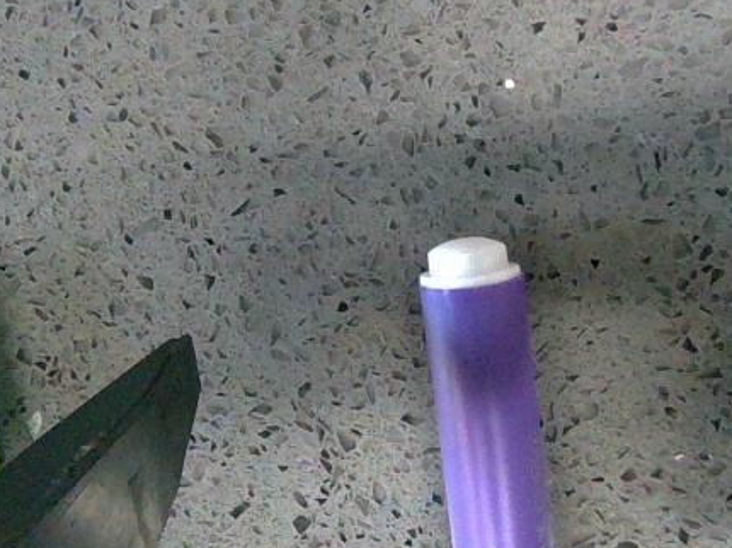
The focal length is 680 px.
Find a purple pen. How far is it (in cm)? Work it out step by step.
Location: (474, 290)
Edge pixels: (439, 438), (539, 427)
Size in the image = √((539 − 439)² + (438 − 427)²) = 101 px
Real size ≈ 1.5 cm
Distance = focal length × real size ÷ size in the image = 680 × 1.5 ÷ 101 = 10.1 cm
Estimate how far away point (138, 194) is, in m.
0.115
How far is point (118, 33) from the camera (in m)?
0.115
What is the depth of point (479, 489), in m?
0.097
